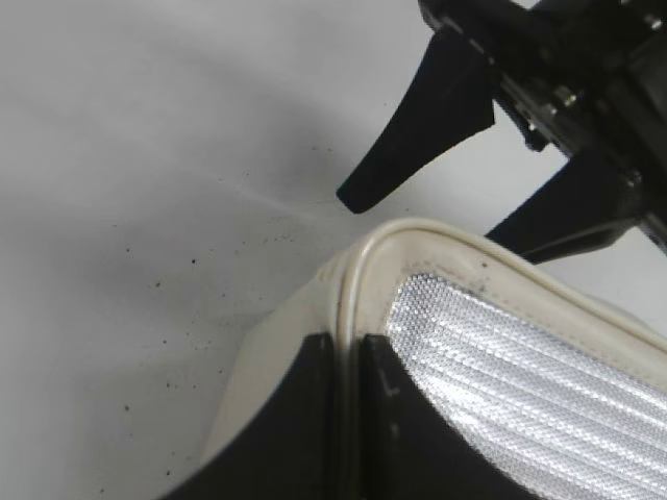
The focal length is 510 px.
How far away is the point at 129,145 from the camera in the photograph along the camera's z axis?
0.628ft

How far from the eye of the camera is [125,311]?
7.09 inches

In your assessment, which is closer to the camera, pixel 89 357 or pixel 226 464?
pixel 226 464

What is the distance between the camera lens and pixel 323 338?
114 millimetres

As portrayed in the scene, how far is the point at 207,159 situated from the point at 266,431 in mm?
141

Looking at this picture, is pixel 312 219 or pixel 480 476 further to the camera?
pixel 312 219

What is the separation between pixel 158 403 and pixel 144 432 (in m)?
0.010

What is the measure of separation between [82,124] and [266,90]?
7.1 cm

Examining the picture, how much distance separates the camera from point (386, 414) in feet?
0.274

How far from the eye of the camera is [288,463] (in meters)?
0.070

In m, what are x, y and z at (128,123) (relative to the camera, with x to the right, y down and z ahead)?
(-0.078, -0.042, 0.193)

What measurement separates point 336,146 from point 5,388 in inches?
5.81

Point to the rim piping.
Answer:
(348, 311)

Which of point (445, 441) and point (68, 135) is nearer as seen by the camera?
point (445, 441)

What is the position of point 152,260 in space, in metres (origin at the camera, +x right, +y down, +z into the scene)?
(-0.067, 0.009, 0.186)

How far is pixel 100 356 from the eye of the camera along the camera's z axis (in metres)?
0.175

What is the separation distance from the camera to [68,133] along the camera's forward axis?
18.5 cm

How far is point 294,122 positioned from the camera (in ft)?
0.707
